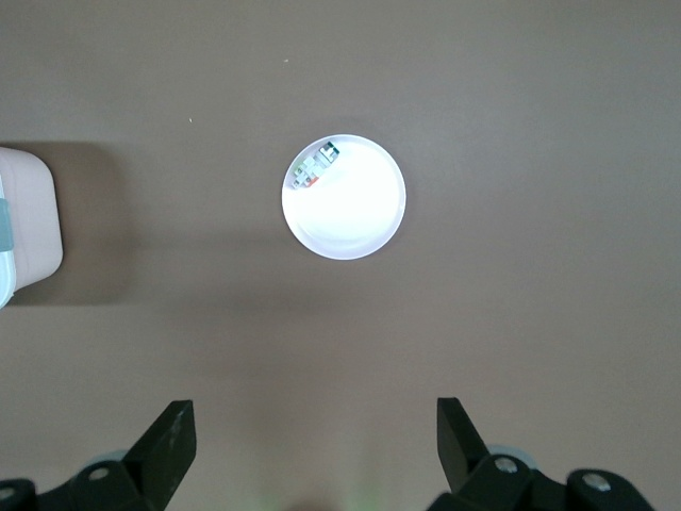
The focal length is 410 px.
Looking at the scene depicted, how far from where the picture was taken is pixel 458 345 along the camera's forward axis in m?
0.666

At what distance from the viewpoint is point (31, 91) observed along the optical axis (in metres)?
0.612

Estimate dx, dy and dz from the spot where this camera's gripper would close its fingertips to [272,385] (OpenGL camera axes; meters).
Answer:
(-0.106, -0.155, -0.522)

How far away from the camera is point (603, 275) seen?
640 mm

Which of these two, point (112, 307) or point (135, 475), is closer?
point (135, 475)

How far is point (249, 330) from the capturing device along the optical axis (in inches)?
26.37

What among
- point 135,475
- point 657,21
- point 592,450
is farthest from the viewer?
point 592,450

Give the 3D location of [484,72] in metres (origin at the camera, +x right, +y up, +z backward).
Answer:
(0.205, 0.267, -0.593)

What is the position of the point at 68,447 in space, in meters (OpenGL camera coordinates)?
(-0.481, -0.334, -0.715)

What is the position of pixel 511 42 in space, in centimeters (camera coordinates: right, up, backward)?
(24.1, 30.8, -58.5)

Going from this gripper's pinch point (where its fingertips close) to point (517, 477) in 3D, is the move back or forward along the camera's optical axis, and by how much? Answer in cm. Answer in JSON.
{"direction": "back", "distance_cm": 6.5}

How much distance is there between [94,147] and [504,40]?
2.067ft

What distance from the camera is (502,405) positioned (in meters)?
0.682

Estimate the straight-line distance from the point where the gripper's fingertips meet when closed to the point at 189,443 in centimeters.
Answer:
4.8

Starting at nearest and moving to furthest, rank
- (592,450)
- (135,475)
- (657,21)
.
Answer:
(135,475)
(657,21)
(592,450)

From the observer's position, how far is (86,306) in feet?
2.194

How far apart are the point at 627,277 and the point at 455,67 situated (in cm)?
41.9

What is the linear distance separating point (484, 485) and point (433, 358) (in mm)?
595

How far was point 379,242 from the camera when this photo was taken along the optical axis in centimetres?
62.8

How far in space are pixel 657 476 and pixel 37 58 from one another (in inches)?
47.07

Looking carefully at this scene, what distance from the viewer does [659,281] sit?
0.640 meters

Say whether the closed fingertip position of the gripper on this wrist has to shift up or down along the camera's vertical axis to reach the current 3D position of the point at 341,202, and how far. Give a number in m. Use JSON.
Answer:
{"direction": "up", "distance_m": 0.142}

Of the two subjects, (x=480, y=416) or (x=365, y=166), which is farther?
(x=480, y=416)

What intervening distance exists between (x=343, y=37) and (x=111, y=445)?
2.531ft

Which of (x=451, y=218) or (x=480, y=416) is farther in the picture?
(x=480, y=416)

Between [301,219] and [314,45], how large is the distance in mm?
253

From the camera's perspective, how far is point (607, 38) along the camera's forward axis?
22.88 inches
